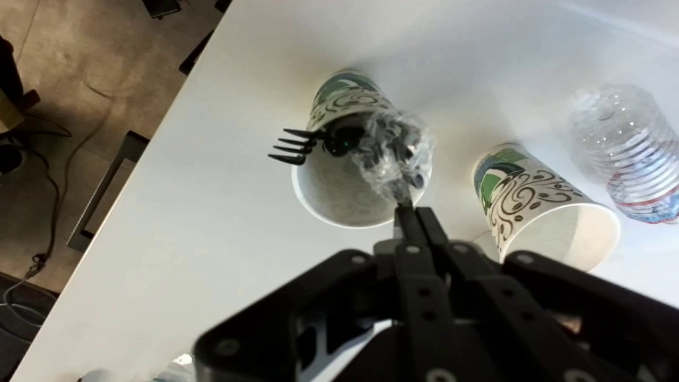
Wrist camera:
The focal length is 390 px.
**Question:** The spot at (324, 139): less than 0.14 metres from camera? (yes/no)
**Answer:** No.

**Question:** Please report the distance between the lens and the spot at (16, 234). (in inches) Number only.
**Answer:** 60.6

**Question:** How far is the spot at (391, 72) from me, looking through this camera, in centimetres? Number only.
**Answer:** 32.7

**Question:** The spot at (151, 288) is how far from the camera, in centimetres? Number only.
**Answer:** 45.5

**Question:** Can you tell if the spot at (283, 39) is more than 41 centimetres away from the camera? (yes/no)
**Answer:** No.

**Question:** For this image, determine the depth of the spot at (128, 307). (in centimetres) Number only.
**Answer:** 47.1

